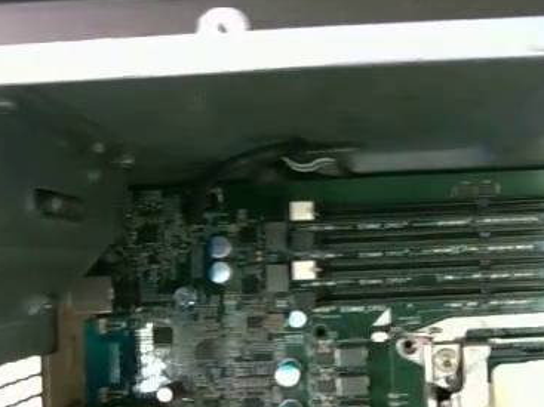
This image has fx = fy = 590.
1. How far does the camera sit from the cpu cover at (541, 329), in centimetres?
I'd say 20.0 centimetres.
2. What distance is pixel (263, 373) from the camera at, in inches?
Pixel (263, 373) sits about 8.4 inches away.
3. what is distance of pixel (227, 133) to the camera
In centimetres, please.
Looks like 16.3 centimetres.
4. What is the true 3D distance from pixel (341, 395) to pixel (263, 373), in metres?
0.030 metres
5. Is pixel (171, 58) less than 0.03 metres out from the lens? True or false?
false
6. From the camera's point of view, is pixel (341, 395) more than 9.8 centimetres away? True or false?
true
